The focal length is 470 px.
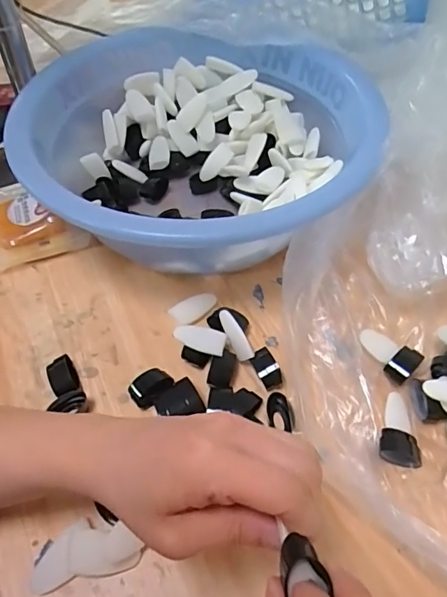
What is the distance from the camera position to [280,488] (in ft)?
0.66

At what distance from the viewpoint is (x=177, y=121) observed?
54.4cm

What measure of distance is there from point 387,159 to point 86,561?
365mm

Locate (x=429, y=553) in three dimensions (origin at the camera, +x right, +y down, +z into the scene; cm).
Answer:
(11.8, 14.6, 27.5)

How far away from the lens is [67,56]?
0.51 metres

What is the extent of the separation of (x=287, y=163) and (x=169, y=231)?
22.2cm

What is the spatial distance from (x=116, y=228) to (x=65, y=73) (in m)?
0.26

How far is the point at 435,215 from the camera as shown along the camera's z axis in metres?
0.42

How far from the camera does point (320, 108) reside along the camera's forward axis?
0.53 m

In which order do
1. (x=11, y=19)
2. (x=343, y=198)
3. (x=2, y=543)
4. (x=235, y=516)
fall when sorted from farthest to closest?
(x=11, y=19), (x=343, y=198), (x=2, y=543), (x=235, y=516)

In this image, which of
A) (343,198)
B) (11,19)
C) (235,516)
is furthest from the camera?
(11,19)

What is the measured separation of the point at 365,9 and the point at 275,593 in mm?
572

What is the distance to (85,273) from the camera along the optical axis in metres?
0.46

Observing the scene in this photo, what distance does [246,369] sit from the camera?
39.1 centimetres

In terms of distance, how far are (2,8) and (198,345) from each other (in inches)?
14.84

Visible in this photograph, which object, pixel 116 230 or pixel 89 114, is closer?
pixel 116 230

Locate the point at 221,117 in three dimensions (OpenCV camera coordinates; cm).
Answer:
(-0.3, -21.1, 54.9)

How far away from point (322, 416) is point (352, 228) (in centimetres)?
17.3

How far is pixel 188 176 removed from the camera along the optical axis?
541 mm

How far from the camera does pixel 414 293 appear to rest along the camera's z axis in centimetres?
39.5

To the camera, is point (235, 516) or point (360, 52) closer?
point (235, 516)

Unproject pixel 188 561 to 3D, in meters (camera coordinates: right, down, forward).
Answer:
(-0.023, 0.171, 0.307)
